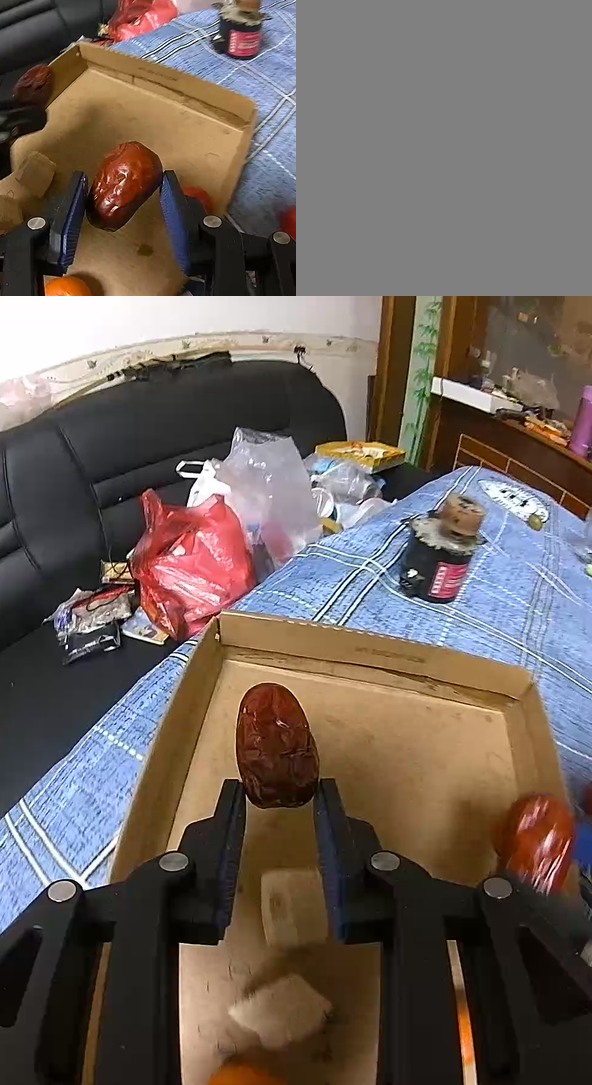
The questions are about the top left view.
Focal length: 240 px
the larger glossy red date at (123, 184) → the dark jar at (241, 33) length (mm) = 233
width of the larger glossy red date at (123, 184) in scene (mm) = 28
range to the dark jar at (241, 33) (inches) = 10
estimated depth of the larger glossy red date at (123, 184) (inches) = 4
